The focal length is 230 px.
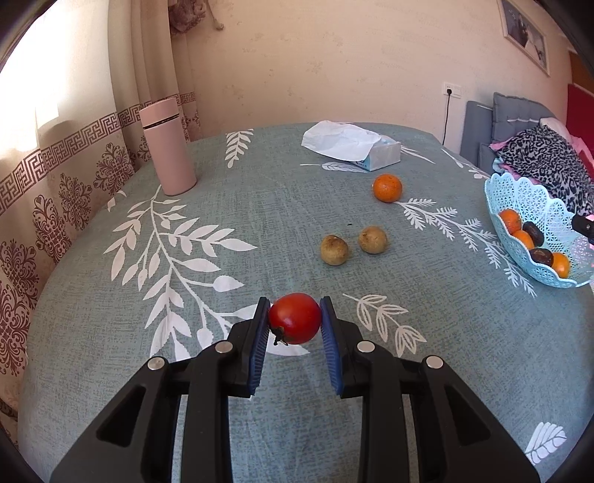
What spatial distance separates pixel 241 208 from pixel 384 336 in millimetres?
220

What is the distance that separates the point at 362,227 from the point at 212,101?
3.617 ft

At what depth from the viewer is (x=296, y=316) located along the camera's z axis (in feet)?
0.346

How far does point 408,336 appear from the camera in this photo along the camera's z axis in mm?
149

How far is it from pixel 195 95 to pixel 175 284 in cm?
112.3

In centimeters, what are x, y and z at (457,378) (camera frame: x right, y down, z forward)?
(5.3, 4.4, 5.1)

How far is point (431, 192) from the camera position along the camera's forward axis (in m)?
0.300

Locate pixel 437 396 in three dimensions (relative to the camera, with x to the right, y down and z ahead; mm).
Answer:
(42, 45, 47)

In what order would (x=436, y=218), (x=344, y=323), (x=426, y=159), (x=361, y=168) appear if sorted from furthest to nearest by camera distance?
(x=426, y=159) > (x=361, y=168) > (x=436, y=218) > (x=344, y=323)

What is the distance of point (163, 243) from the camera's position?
0.246m

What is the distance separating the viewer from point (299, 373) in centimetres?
13.7

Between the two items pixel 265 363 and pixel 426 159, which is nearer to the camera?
pixel 265 363

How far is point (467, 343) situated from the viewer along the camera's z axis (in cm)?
13.2

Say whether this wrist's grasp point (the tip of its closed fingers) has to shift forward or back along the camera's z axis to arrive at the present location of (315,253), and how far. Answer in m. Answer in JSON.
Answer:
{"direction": "forward", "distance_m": 0.092}

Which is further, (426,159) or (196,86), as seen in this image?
(196,86)

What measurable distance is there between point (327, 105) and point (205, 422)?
4.193ft

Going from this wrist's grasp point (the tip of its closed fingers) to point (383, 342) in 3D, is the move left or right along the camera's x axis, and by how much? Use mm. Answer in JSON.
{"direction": "right", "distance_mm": 65}

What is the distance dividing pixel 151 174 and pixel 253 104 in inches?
31.77

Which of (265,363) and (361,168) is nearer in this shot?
(265,363)

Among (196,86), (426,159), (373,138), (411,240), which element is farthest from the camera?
(196,86)

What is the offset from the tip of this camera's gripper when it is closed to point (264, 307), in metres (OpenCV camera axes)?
(-0.015, -0.004, -0.023)

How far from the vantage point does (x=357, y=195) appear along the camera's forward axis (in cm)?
29.7

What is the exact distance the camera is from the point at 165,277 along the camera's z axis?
0.672 feet

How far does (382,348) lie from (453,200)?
31.2 cm

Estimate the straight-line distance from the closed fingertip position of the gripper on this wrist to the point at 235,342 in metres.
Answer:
0.054

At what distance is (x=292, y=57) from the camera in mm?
851

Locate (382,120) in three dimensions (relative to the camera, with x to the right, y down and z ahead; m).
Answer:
(0.502, -0.717, 1.111)
